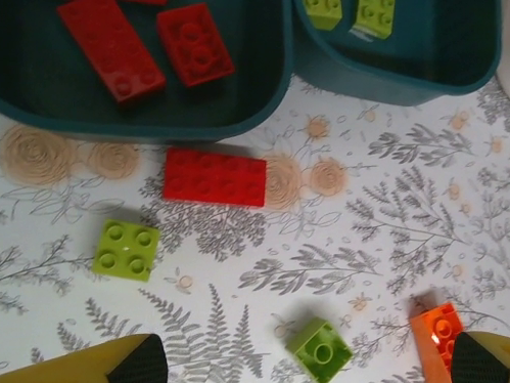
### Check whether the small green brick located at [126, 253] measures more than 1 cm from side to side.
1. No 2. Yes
2.

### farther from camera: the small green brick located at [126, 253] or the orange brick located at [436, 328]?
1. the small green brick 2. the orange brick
2.

